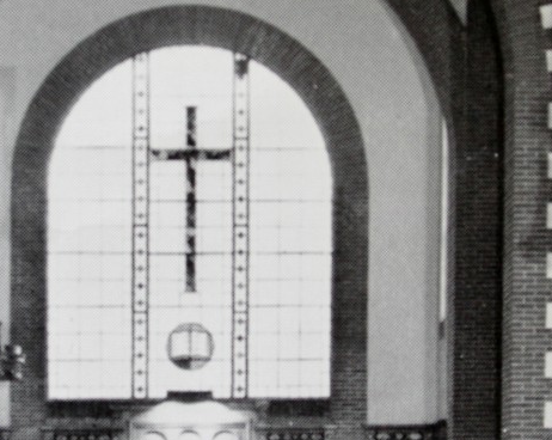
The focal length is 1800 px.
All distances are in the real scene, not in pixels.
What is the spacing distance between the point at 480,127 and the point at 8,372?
5.43 meters

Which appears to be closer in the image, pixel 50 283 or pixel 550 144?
pixel 550 144

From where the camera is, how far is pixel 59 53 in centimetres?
2135

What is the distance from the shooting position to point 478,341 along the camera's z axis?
18.6 metres

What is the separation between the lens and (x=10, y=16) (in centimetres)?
2121

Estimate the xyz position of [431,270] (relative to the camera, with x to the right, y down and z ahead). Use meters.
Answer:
(1.82, 0.59, 21.18)

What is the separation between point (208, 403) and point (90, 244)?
7.91ft

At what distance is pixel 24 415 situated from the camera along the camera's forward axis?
68.9 feet

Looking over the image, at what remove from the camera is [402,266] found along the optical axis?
21355mm

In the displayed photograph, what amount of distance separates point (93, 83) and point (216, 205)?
82.5 inches

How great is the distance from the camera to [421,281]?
2130 centimetres

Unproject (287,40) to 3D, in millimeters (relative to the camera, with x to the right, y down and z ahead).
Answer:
(135, -2151, 21539)

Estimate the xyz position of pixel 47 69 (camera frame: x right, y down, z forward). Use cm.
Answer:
(-273, -179, 2133)

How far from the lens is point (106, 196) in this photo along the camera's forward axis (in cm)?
2177

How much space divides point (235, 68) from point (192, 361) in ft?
12.2

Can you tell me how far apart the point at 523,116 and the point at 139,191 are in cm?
712

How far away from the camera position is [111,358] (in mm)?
21658

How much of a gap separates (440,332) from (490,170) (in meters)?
3.04

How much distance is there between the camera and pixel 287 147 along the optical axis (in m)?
21.8
